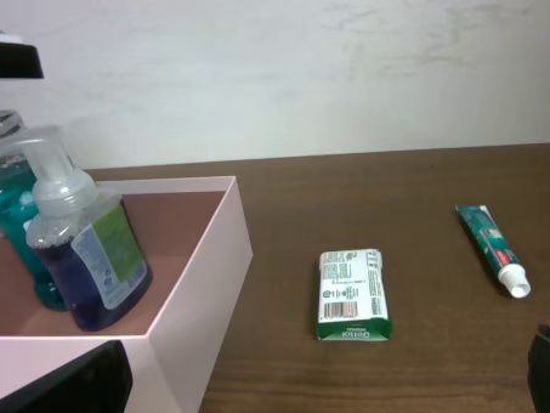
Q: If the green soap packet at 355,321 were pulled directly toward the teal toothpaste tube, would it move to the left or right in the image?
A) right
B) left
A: A)
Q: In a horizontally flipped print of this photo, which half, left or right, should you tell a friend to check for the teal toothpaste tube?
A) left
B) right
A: A)
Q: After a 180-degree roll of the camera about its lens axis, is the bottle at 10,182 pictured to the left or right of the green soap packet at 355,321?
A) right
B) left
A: A)
